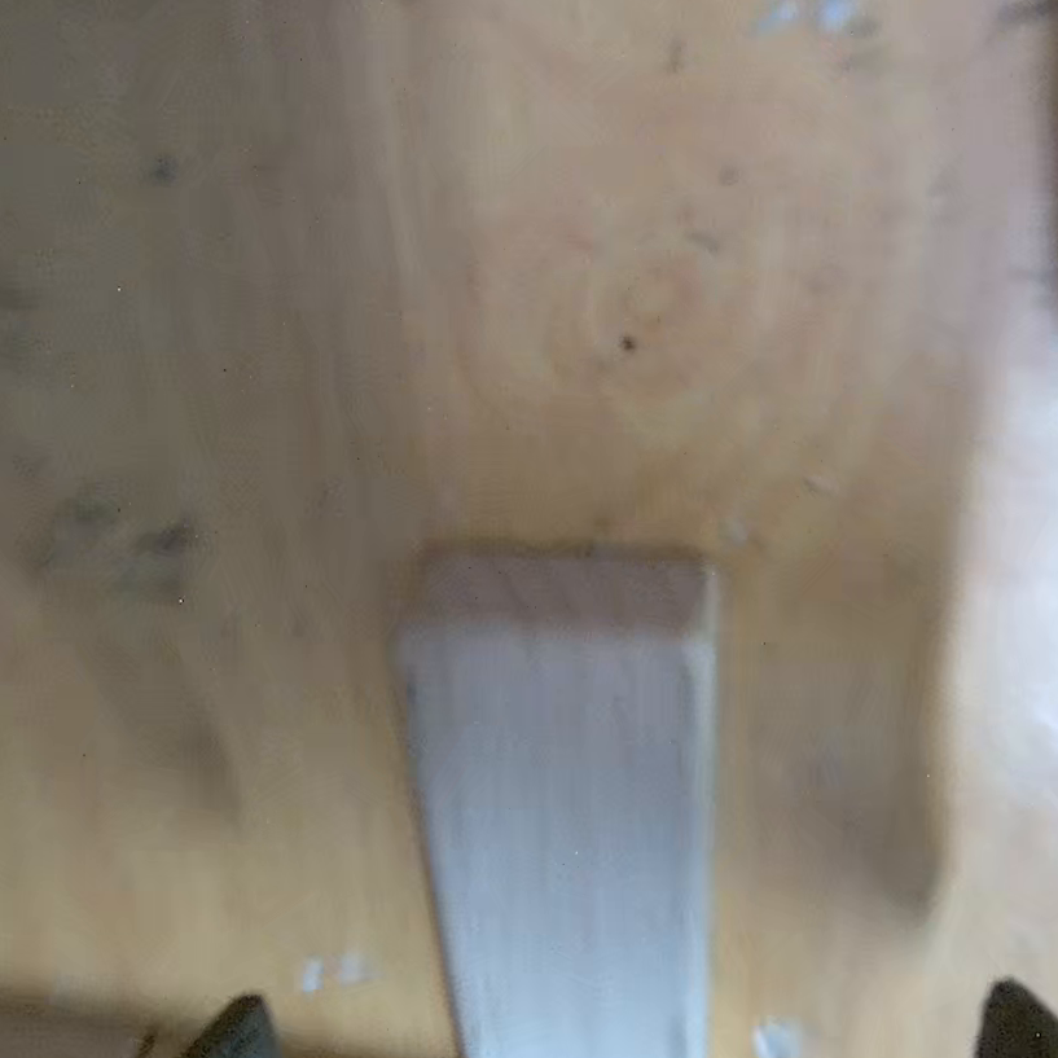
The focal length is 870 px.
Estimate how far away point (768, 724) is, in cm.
9.2
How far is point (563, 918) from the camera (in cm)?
9.4
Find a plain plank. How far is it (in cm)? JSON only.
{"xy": [554, 654], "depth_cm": 7.6}
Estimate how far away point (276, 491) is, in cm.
8.7
